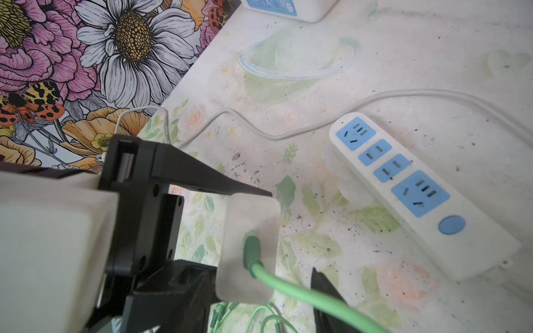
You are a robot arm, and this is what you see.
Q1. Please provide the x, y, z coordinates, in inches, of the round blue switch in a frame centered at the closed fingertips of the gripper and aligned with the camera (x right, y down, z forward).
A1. (6.9, -0.3, 3.0)

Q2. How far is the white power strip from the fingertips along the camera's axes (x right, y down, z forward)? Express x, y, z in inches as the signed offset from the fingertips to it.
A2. (7.0, 0.2, 2.7)

